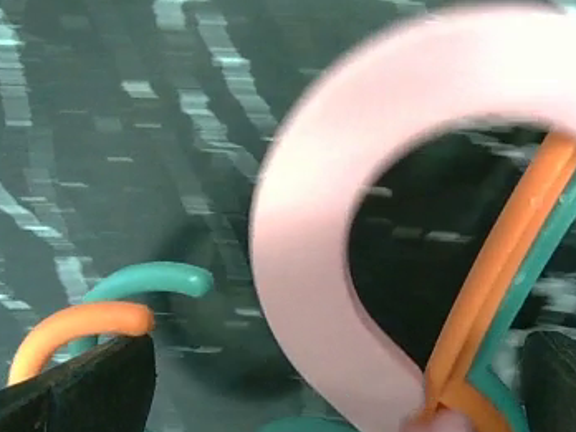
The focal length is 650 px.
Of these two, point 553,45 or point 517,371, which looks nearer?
point 553,45

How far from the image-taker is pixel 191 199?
0.531 ft

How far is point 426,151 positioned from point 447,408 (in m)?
0.05

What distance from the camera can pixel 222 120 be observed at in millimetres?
152

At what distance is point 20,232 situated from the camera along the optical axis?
0.18m

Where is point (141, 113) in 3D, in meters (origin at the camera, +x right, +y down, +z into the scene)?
(-0.033, -0.023, 0.159)

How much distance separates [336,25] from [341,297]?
5.6 cm

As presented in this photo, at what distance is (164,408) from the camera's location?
0.19 m

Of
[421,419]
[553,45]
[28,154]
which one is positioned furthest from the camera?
[28,154]

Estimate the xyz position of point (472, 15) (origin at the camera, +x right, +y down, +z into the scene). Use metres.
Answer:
(0.031, -0.033, 0.108)

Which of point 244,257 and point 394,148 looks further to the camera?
point 244,257

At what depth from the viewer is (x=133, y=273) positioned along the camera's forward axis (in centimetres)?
16.3

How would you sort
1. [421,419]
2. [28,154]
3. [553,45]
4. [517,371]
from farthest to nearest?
[28,154]
[517,371]
[421,419]
[553,45]

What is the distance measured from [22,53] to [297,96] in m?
0.07

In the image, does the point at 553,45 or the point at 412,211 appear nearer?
the point at 553,45

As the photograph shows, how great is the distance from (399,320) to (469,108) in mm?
61

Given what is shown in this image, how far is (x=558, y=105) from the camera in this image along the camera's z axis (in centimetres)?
10.8

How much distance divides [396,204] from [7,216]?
10.5 centimetres

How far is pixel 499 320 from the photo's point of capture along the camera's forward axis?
0.13m

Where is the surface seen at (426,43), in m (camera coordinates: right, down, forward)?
(0.023, -0.029, 0.111)

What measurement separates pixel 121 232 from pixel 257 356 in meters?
0.05

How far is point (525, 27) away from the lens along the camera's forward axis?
0.11m

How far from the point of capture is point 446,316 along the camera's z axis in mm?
149
